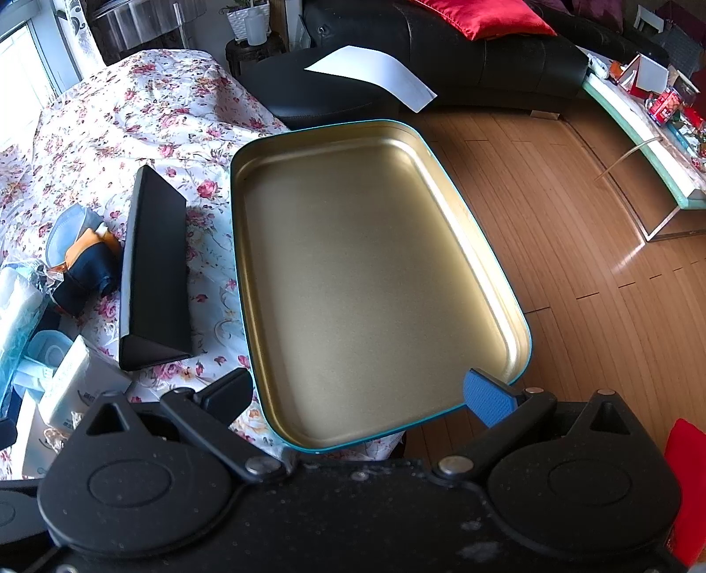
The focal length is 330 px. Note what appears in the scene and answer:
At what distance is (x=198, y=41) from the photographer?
2.412ft

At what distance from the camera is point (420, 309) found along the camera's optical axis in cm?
25.2

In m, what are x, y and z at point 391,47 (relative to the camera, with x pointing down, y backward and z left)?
(-0.624, -0.670, -0.081)

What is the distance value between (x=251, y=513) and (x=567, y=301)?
79.2 cm

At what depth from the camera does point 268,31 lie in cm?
73.6

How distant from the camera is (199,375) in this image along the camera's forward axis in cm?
21.1

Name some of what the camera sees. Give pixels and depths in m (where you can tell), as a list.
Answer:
- floor (573, 246): 0.728 m
- glass table (639, 123)
- black sofa (485, 66): 0.742 m
- tin (375, 282): 0.261 m
- red cushion (477, 17)

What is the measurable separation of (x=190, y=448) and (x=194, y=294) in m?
0.205

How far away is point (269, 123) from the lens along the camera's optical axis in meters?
0.467

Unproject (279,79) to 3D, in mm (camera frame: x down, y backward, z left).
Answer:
(-423, -545, 160)

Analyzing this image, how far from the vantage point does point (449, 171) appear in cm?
81.9

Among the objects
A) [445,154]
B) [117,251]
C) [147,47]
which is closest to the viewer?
[117,251]

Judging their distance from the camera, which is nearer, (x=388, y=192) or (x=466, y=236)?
(x=466, y=236)

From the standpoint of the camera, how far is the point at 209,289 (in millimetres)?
245

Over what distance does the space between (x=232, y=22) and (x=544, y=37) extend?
96.1cm

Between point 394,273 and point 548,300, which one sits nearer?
point 394,273

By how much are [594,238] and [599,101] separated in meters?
0.550

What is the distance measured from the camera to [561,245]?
72.7 cm
